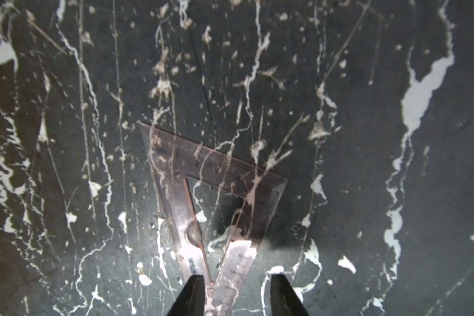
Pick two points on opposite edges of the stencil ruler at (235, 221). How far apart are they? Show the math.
Actual size ≈ 5.4 cm
Opposite edges: (173, 239), (275, 210)
Size in pixels = √((275 − 173)² + (239 − 210)²) = 106 px
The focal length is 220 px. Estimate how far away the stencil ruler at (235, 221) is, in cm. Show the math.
Distance from the camera = focal length × actual size / size in pixels = 220 × 5.4 / 106 = 11.2 cm
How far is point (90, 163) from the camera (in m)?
0.10
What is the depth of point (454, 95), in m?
0.09
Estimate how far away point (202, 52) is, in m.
0.09
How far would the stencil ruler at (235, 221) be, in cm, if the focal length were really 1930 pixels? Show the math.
Distance from the camera = focal length × actual size / size in pixels = 1930 × 5.4 / 106 = 98.3 cm
